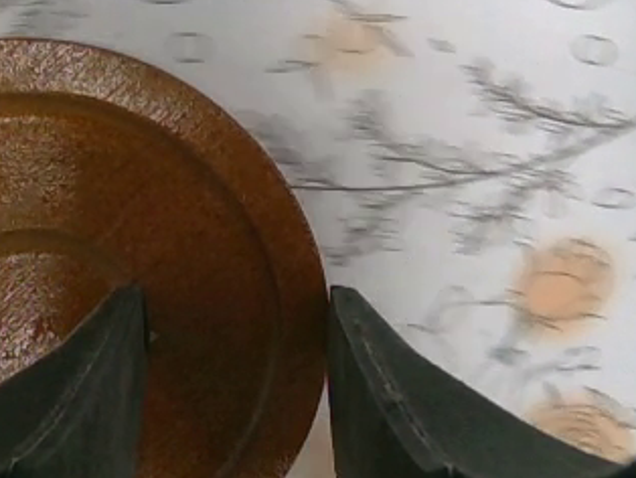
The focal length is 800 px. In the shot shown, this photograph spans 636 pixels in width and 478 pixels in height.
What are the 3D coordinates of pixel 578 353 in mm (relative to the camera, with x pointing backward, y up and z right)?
(-174, -24, 54)

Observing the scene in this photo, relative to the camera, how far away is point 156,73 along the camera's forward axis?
0.135 metres

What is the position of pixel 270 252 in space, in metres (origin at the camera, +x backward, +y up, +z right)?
(-0.146, -0.002, -0.009)

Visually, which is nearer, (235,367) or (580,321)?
(235,367)

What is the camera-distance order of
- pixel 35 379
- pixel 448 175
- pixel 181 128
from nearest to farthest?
pixel 35 379
pixel 181 128
pixel 448 175

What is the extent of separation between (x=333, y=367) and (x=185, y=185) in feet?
0.136

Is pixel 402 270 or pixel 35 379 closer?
pixel 35 379

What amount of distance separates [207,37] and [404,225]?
0.175ft

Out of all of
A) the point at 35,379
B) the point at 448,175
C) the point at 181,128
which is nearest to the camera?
the point at 35,379

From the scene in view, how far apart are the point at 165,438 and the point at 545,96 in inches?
3.92

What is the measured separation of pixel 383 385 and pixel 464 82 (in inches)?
3.09

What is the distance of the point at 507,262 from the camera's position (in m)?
0.166

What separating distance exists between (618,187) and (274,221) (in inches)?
2.85

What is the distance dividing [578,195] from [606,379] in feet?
0.135

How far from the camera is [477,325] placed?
16.9cm

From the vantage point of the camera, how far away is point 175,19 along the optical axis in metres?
0.144

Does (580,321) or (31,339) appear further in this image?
(580,321)

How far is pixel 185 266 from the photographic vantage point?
0.477 feet

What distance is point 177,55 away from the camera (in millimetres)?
146

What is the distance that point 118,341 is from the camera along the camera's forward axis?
11.2 centimetres

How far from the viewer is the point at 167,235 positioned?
144 mm

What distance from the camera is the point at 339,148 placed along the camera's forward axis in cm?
15.5

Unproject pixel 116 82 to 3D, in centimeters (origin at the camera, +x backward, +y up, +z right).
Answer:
(-13.5, 2.7, -3.5)
